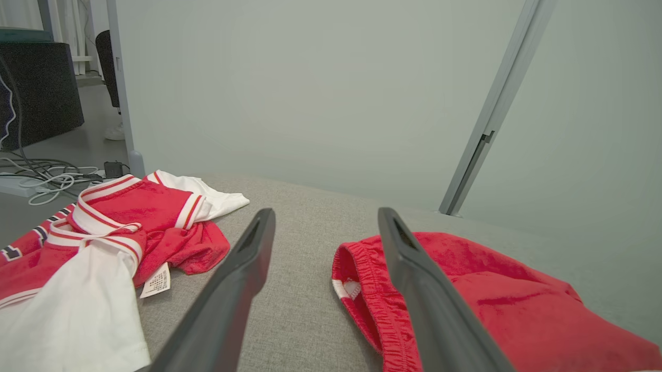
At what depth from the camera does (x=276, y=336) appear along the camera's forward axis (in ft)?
0.698

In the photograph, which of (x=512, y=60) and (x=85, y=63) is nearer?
(x=512, y=60)

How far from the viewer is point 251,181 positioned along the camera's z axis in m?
0.485

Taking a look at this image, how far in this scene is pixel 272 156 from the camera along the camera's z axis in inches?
30.33

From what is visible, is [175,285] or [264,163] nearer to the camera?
[175,285]

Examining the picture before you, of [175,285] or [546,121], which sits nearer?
[175,285]

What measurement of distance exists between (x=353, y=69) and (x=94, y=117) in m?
1.904

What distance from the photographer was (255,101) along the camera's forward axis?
71.0cm

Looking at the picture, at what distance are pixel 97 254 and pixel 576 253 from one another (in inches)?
26.93

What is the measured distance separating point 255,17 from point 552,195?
37.61 inches

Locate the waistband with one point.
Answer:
(353,270)

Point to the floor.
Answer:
[30, 219]

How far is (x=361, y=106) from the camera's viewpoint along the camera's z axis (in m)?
0.694

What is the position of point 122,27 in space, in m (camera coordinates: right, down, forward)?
(-0.539, -0.412, 0.655)

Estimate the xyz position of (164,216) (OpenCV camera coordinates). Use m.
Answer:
(-0.190, 0.035, 0.291)

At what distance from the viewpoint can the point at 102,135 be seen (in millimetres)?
1449

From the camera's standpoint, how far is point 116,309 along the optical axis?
18.6 cm

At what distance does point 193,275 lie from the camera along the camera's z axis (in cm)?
25.5

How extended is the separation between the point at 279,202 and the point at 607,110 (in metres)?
0.864
